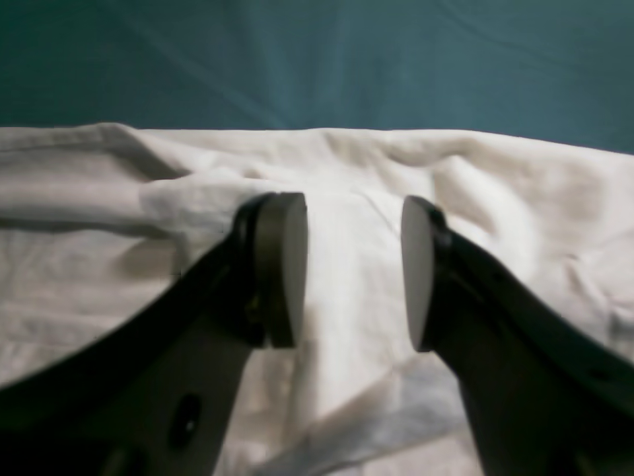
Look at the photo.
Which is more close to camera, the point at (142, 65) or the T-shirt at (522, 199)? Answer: the T-shirt at (522, 199)
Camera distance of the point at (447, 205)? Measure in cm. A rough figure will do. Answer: 19cm
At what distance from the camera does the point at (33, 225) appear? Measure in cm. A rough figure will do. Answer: 31cm
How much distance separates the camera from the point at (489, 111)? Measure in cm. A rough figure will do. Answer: 20cm
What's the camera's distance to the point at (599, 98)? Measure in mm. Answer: 182mm
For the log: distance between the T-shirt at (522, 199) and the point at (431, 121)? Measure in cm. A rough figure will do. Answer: 8cm
